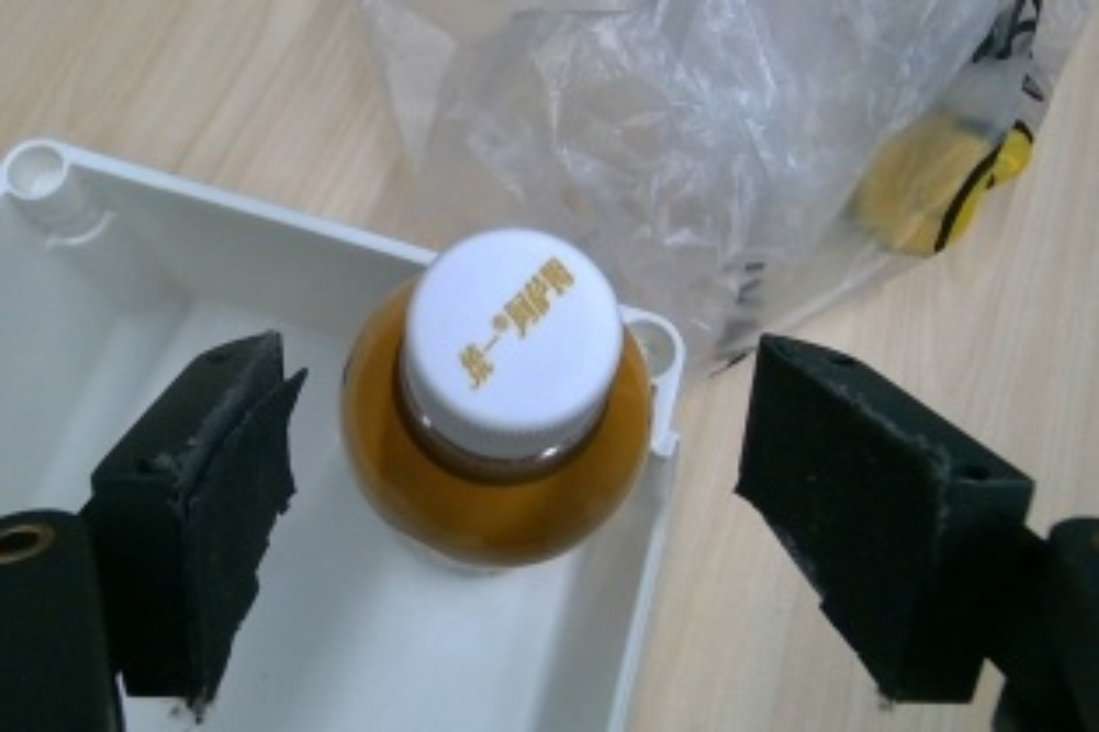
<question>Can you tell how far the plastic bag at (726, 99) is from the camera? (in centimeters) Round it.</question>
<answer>Approximately 22 cm.</answer>
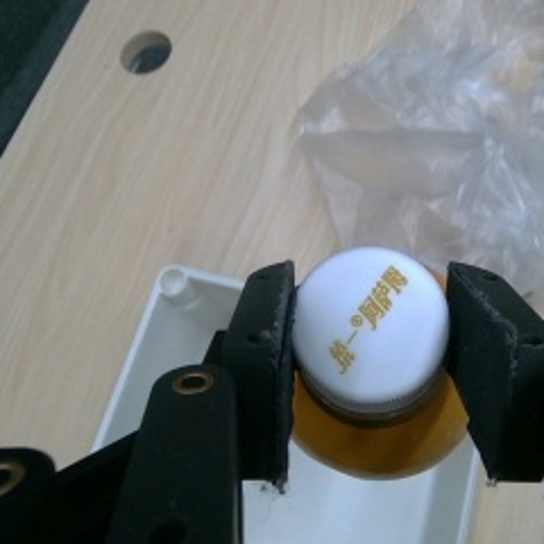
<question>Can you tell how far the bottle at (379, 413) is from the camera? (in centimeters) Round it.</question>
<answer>Approximately 9 cm.</answer>
